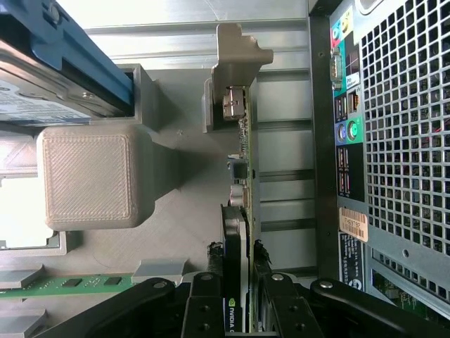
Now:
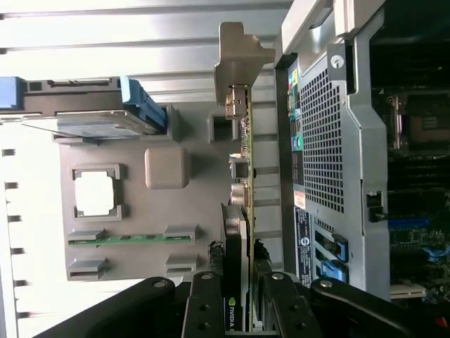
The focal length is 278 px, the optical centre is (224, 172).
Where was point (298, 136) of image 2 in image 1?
[353, 119]
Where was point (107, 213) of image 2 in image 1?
[43, 243]
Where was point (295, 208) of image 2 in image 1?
[340, 233]
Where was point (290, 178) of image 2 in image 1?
[333, 188]
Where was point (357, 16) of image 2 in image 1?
out of view
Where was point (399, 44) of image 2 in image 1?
out of view
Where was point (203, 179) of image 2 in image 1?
[196, 188]
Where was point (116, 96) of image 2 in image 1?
out of view
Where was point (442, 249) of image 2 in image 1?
out of view
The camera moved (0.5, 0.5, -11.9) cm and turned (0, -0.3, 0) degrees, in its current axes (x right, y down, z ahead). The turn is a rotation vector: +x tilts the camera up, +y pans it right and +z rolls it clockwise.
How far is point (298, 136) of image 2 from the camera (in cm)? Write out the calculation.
Same point in image 1: (353, 119)
Lens distortion: small
Without the rotation = (353, 119) rotated by (0, 0.3, 0) degrees = (355, 119)
Parallax in x = 355 - 298 = 57 px
Pixels from centre = 355 - 224 = 131 px
Depth = (focal length * move right - pixels from centre * move ahead) / parallax = (278 * 0.5 - 131 * (-11.9)) / 57 = (139 - (-1558.9)) / 57 = 1697.9 / 57 = 29.8 cm
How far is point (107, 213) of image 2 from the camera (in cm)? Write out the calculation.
Same point in image 1: (43, 243)
Lens distortion: small
Without the rotation = (43, 243) rotated by (0, 0.3, 0) degrees = (45, 243)
Parallax in x = 45 - 107 = -62 px
Pixels from centre = 45 - 224 = -179 px
Depth = (focal length * move right - pixels from centre * move ahead) / parallax = (278 * 0.5 - (-179) * (-11.9)) / (-62) = (139 - 2130.1) / (-62) = -1991.1 / (-62) = 32.1 cm
